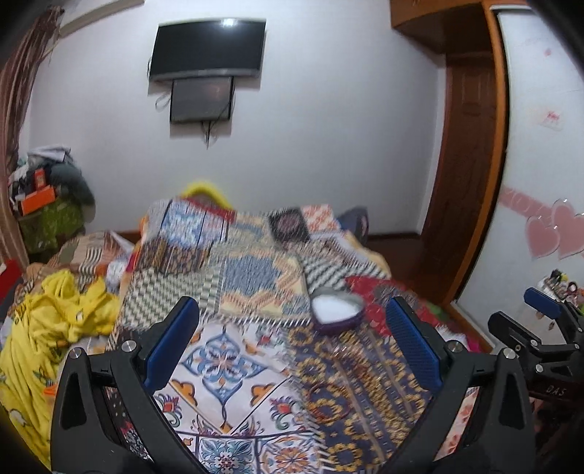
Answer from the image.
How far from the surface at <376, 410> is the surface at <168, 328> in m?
0.267m.
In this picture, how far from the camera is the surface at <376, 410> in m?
0.200m.
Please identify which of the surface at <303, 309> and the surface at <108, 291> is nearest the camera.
The surface at <303, 309>.
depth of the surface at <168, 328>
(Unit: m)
0.077m.
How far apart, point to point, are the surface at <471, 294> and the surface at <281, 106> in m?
1.682m.
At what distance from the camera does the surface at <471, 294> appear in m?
0.974m.
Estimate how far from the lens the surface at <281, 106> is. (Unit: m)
1.321m.
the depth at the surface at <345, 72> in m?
1.299m.
